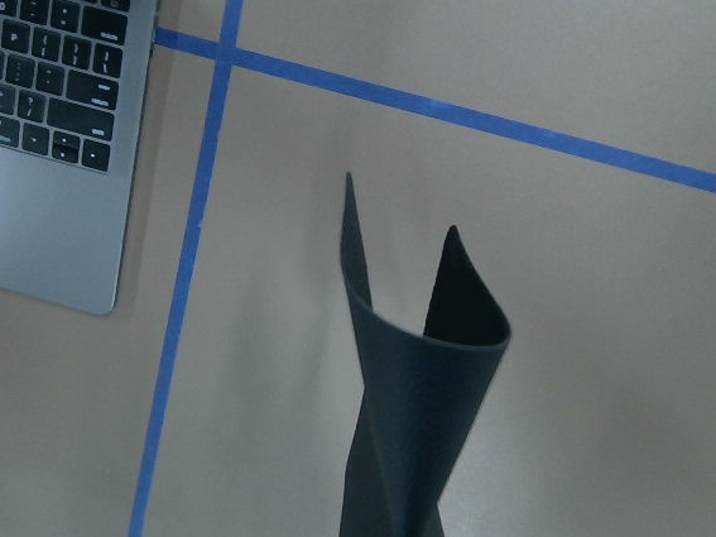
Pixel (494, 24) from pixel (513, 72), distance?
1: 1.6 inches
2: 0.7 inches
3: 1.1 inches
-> 3
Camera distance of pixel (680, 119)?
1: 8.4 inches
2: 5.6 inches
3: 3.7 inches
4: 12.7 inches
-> 4
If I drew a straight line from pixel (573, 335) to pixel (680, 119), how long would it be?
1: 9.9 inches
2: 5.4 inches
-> 2
